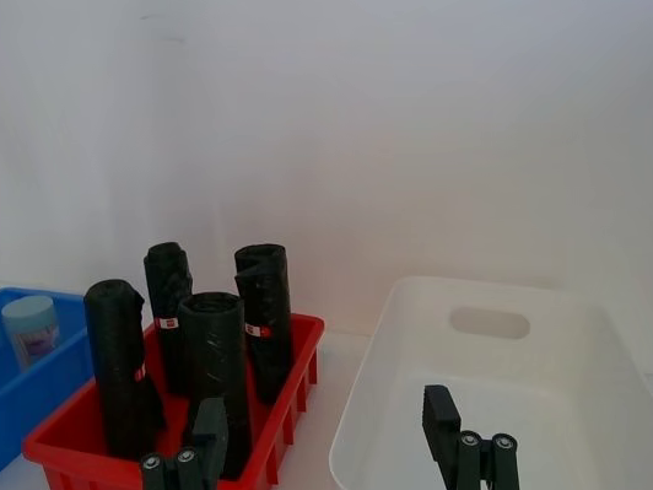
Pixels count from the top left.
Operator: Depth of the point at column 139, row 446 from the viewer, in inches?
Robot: 15.8 inches
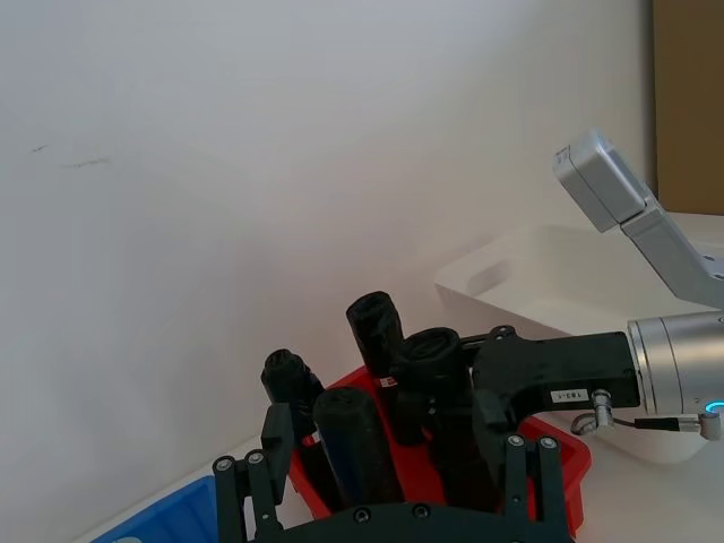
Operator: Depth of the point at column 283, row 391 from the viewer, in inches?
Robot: 13.9 inches
